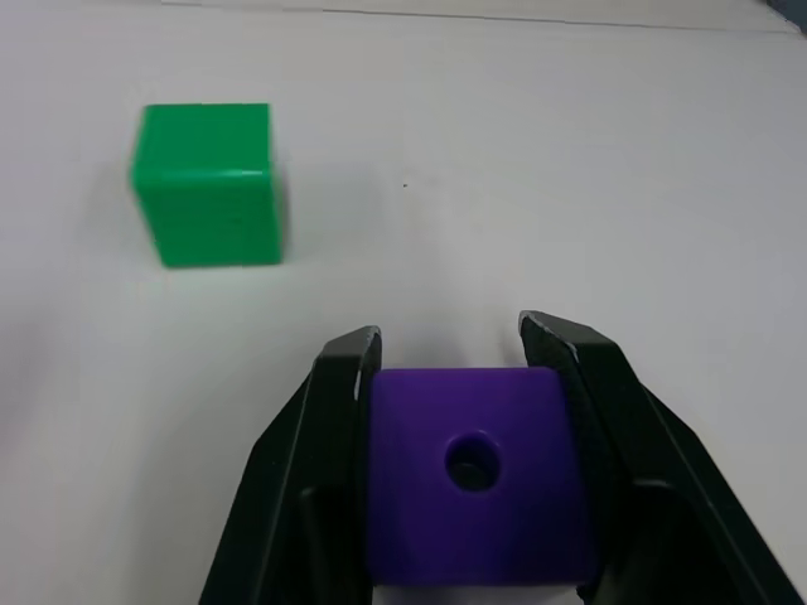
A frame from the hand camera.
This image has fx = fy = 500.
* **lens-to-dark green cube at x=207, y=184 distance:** 4.3 inches
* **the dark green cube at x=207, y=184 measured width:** 1.2 inches
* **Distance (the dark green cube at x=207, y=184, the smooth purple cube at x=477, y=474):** 3.3 inches
